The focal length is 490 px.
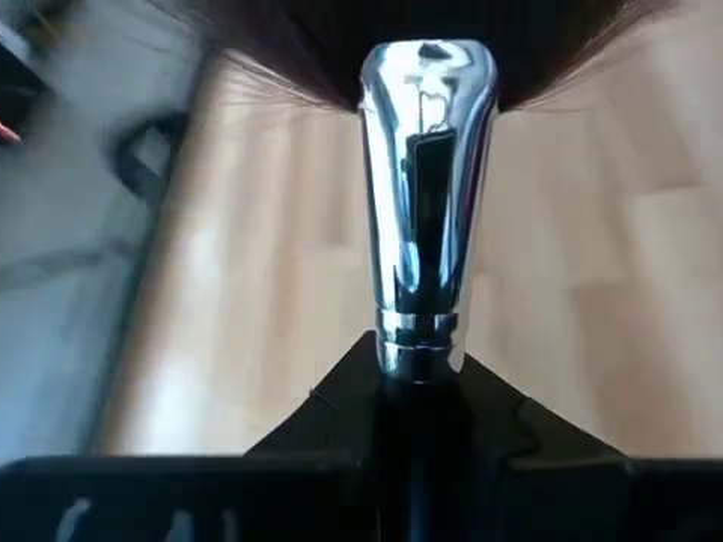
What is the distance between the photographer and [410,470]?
0.255 ft

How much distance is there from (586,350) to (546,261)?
57mm

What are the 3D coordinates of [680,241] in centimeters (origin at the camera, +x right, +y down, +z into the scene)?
(16.5, -1.5, 24.9)

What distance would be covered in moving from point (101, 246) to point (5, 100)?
162.7cm

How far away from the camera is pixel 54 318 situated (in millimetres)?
2044

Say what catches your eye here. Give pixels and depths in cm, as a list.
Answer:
- silver ferrule [427, 196]: 6.6 cm

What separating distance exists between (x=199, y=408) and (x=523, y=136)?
11.30 inches

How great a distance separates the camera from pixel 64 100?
10.721ft

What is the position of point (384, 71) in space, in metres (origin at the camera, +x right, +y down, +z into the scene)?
(0.003, -0.026, 0.065)

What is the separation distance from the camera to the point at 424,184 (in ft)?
0.21

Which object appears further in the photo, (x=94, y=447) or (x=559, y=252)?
(x=94, y=447)

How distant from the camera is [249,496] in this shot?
3.5cm

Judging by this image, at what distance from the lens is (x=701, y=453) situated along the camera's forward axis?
0.662ft

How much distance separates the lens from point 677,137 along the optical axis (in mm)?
279

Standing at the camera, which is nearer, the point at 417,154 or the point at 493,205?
the point at 417,154

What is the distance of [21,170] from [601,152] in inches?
138.80

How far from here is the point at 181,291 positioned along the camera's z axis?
1.319 feet

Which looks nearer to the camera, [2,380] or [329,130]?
[329,130]
